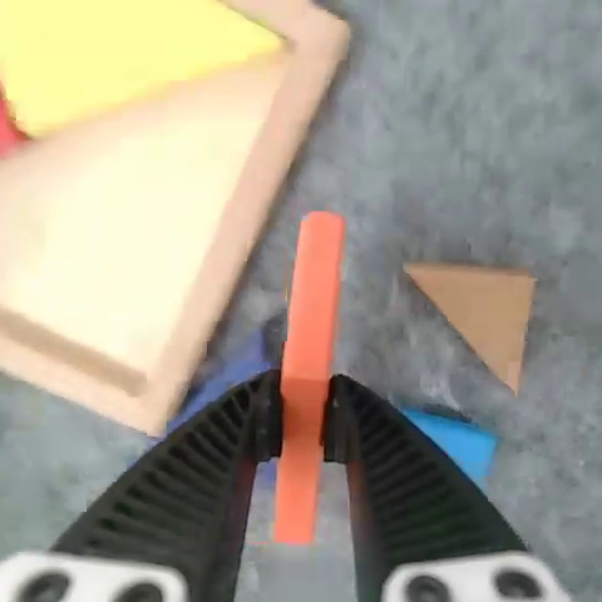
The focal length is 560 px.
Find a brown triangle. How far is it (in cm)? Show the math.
Position in the image: (484, 301)
Endpoints: (457, 331), (525, 272)
Apparent size = √((525 - 457)² + (331 - 272)²) = 90 px
Physical size ≈ 2.4 cm
Depth = focal length × physical size / apparent size = 560 × 2.4 / 90 = 14.9 cm
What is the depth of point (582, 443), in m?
0.175
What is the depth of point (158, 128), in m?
0.148
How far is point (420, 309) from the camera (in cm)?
16.3
